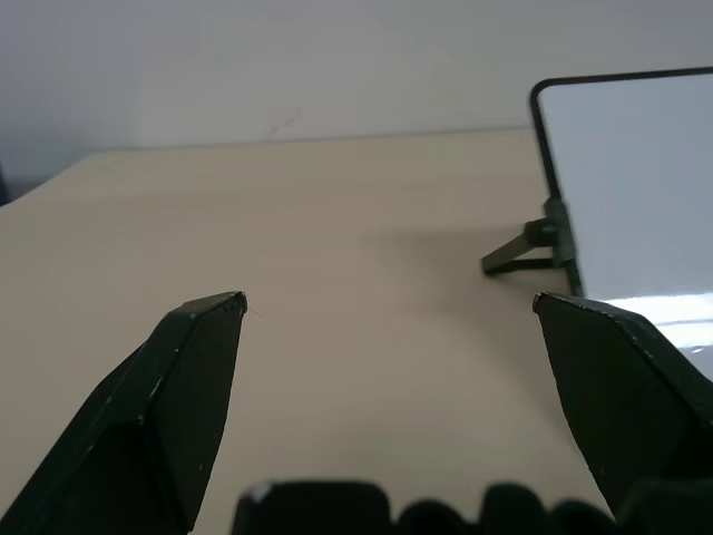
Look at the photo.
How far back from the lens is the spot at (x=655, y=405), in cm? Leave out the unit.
6.5
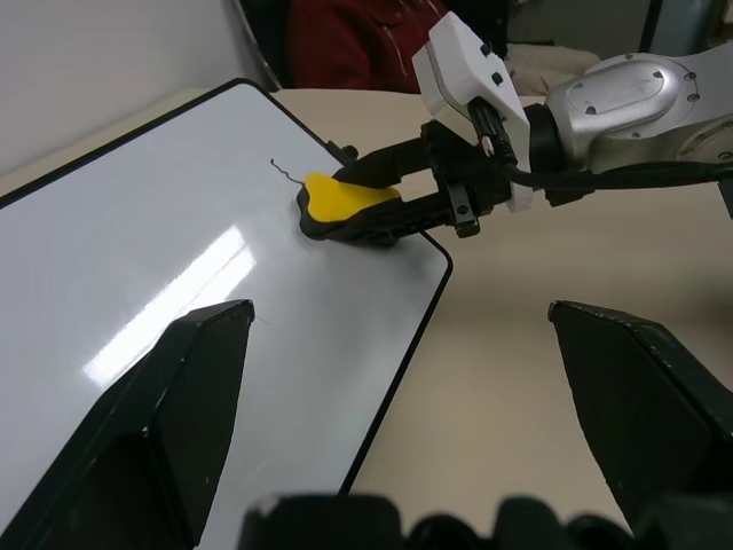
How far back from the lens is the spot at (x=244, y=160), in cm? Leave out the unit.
27.4
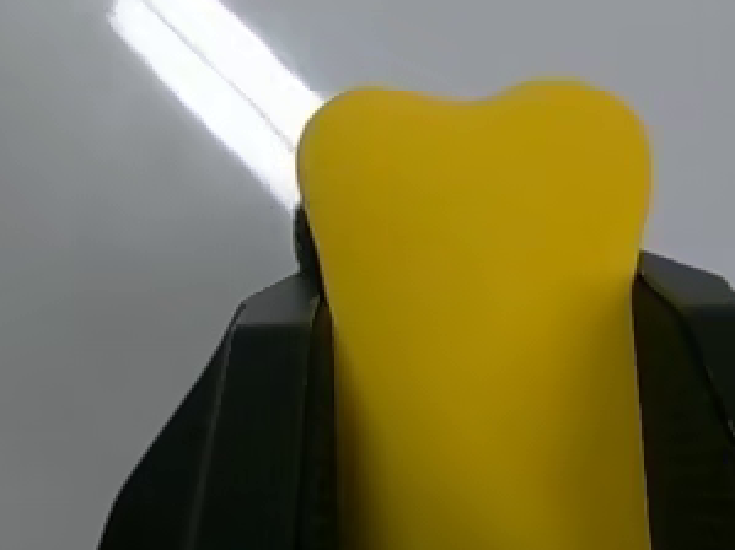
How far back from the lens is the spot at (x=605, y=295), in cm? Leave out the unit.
9.0
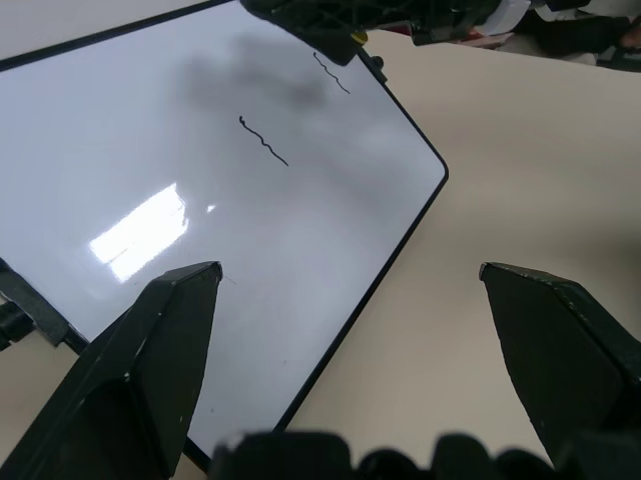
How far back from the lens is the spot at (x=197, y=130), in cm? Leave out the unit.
20.9
